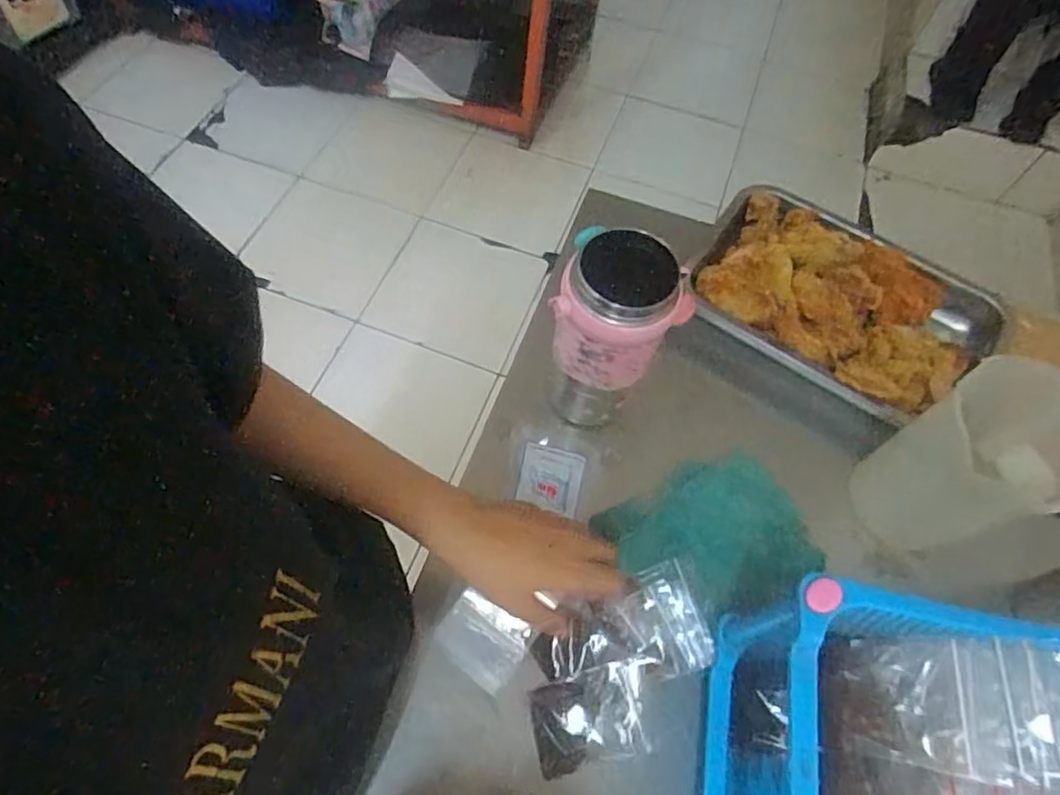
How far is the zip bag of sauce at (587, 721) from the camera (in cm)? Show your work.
Opposite edges: (533, 735), (644, 704)
Actual size ~ 9.1 cm
Apparent size = sqrt((644 - 533)**2 + (735 - 704)**2) = 115 px
Focal length ~ 650 px
Distance = focal length * actual size / apparent size = 650 * 9.1 / 115 = 51.4 cm
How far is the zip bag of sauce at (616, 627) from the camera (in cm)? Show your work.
Opposite edges: (545, 675), (699, 607)
Actual size ~ 14.0 cm
Apparent size = sqrt((699 - 545)**2 + (675 - 607)**2) = 168 px
Distance = focal length * actual size / apparent size = 650 * 14.0 / 168 = 54.2 cm
